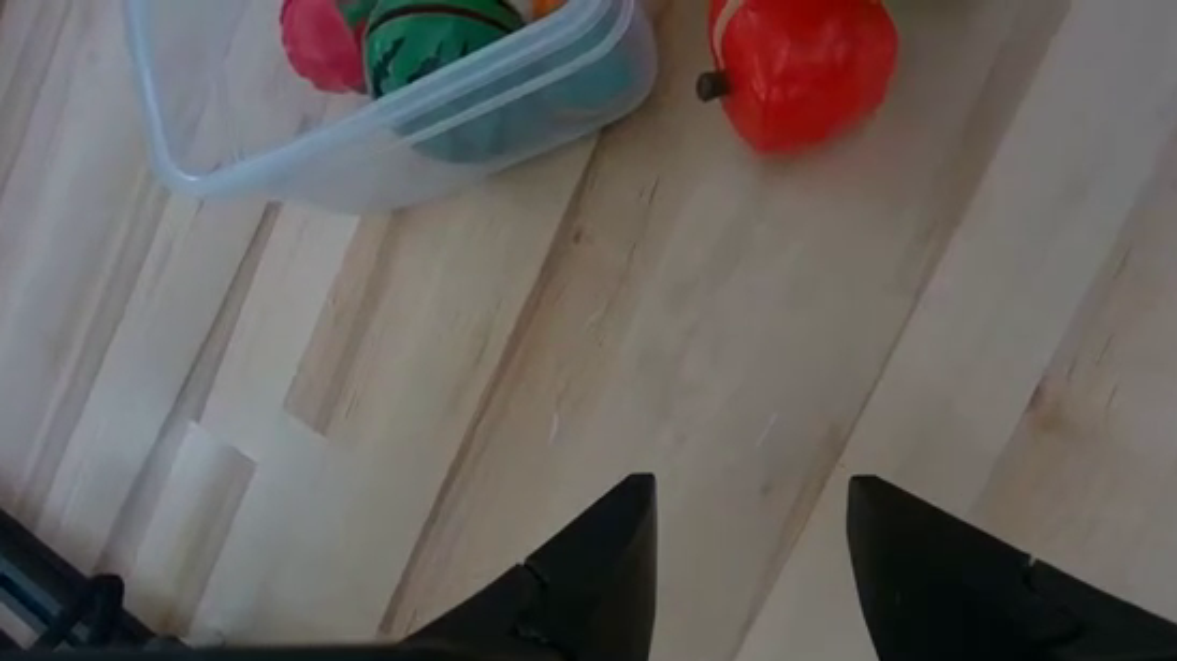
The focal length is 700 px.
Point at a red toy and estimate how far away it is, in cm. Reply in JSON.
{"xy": [804, 52], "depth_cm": 21.4}
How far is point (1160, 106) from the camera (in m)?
0.223
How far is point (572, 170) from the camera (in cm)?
28.1
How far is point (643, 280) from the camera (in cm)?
27.1
